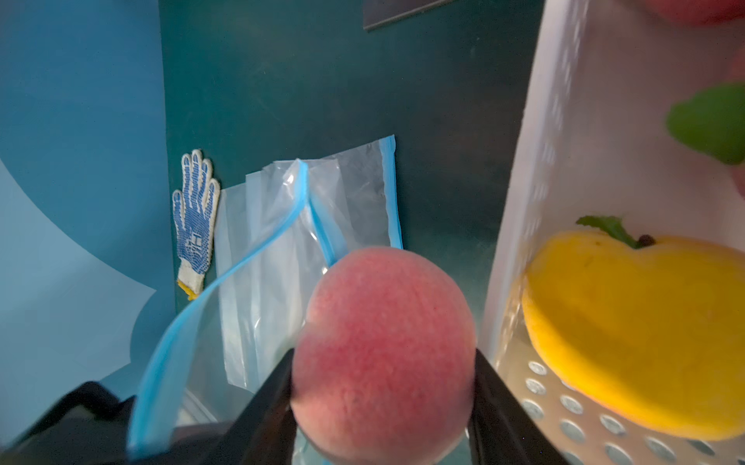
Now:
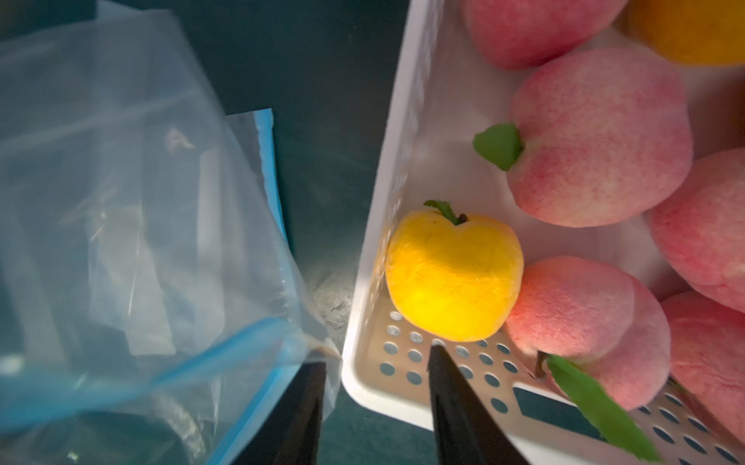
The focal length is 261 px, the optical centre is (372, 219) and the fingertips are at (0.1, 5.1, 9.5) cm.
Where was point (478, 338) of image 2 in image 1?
[702, 435]
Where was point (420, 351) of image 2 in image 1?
[579, 426]
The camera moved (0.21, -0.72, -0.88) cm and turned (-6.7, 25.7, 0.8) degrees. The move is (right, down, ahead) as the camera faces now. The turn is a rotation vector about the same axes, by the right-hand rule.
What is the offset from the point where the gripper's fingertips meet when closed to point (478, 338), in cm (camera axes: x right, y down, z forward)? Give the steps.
Same point in image 1: (702, 435)
Lens distortion: small
Without the rotation = (702, 435) rotated by (6.7, -25.7, -0.8) degrees = (490, 332)
Shift in x = 490 − 478 = 12 px
Pixels from centre = 490 − 372 = 118 px
Depth = (focal length × move right − pixels from centre × move ahead) / shift = (261 × 0.21 − 118 × (-0.88)) / 12 = (54.81 − (-103.84)) / 12 = 158.65 / 12 = 13.2 cm
Right of the camera ≈ 5.4 cm
Down from the camera ≈ 5.6 cm
Offset = (right, down, depth) − fingertips = (5.4, 5.6, 13.2) − (0.1, 5.1, 9.5) = (5.3, 0.5, 3.7) cm
If I closed now, would that point be between the fingertips? no
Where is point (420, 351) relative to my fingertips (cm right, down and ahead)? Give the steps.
Same point in image 1: (579, 426)
Lens distortion: small
Without the rotation = (579, 426) rotated by (6.7, -25.7, -0.8) degrees = (425, 346)
Shift in x = 425 − 420 = 5 px, too small to triangulate
Estimated depth ≈ 15.9 cm
Right of the camera ≈ 2.9 cm
Down from the camera ≈ 7.5 cm
Offset = (right, down, depth) − fingertips = (2.9, 7.5, 15.9) − (0.1, 5.1, 9.5) = (2.8, 2.4, 6.4) cm
If I closed now, would that point be between the fingertips? no
